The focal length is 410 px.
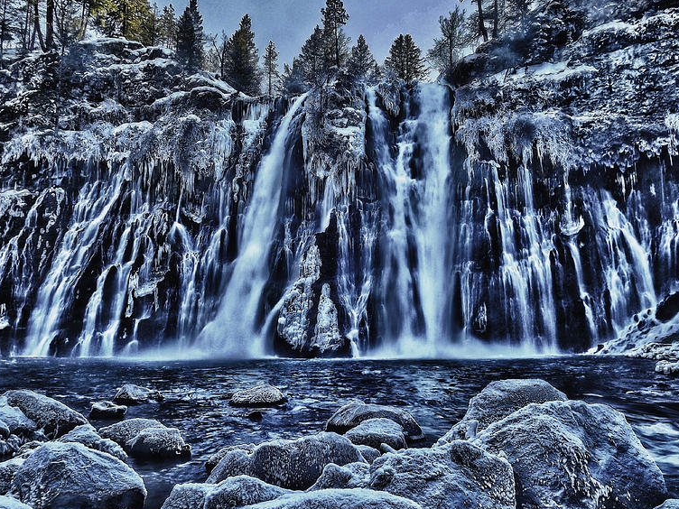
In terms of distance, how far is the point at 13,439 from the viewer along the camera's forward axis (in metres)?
5.61

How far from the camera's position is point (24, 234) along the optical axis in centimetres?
2315

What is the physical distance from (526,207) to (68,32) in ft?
150

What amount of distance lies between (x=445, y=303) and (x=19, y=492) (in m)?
18.2

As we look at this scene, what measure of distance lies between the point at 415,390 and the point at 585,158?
53.9 feet

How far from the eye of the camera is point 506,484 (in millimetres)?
3215

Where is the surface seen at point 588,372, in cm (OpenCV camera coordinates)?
(747, 354, 1198)

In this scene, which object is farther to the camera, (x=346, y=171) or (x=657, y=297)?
(x=346, y=171)

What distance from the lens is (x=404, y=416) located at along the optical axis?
638cm

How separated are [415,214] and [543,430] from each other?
19.0 metres

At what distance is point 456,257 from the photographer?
2053 cm

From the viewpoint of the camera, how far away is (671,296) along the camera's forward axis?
1618 cm

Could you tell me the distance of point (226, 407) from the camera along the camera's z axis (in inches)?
341

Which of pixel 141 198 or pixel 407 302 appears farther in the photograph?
pixel 141 198

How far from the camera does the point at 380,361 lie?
16649 millimetres

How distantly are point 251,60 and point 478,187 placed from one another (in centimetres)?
3431

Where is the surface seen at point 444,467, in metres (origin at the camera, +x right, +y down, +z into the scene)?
(0.84, 1.70, 3.22)

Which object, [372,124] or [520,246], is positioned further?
[372,124]

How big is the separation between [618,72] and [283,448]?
25.3 meters

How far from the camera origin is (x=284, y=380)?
12079 millimetres

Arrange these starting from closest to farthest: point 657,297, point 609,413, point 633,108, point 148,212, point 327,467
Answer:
point 327,467, point 609,413, point 657,297, point 633,108, point 148,212

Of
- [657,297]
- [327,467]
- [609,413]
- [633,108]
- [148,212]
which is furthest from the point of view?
[148,212]

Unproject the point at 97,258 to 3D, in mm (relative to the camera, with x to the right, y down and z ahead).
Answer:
(-13025, 234, 22585)
